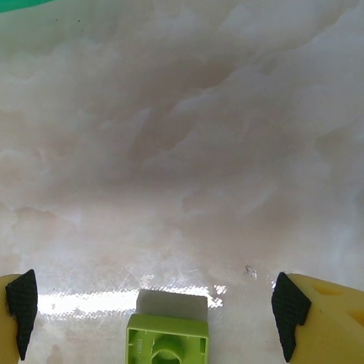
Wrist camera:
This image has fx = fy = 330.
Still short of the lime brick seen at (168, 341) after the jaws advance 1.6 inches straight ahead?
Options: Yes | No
No
